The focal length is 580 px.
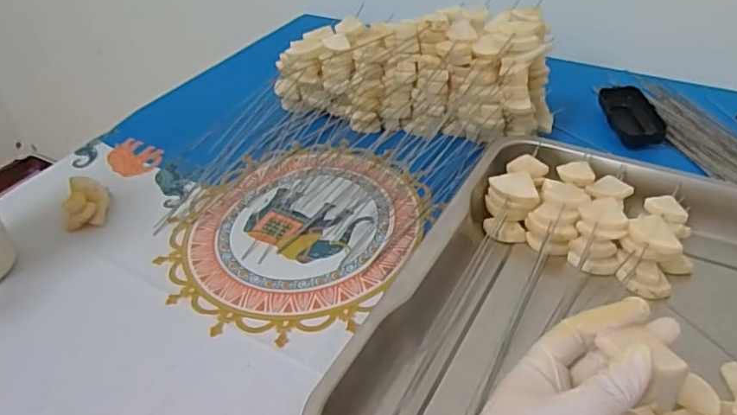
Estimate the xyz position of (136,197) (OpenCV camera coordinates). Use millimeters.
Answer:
(-258, -11, 659)

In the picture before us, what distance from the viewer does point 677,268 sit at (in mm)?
498

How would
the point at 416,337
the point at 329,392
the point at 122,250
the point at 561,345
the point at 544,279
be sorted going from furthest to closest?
the point at 122,250, the point at 544,279, the point at 416,337, the point at 329,392, the point at 561,345

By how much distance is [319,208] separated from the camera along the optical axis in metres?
0.620

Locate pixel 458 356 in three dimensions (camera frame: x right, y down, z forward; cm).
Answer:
(7.2, 11.8, 45.7)

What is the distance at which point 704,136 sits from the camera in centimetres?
64.9

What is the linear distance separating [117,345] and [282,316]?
13.8 cm

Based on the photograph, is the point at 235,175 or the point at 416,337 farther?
the point at 235,175

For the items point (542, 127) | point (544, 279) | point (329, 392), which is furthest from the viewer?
point (542, 127)

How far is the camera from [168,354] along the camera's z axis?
1.606ft

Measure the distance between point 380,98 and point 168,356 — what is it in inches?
14.73

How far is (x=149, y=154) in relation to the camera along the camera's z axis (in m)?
0.721

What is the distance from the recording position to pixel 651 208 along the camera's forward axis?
50.8 centimetres

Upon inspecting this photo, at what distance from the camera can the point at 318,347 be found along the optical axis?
0.486 meters

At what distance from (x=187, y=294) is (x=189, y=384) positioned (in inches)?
3.97

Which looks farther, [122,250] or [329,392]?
[122,250]

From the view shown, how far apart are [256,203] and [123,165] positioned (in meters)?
0.190

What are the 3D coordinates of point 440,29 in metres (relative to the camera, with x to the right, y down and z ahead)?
(0.081, -0.199, 0.641)

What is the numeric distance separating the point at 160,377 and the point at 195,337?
0.042 m

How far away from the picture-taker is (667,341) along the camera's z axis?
310mm

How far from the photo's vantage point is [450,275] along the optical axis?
492mm

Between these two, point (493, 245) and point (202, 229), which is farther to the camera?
point (202, 229)

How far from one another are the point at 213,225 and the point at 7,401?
23.2 cm
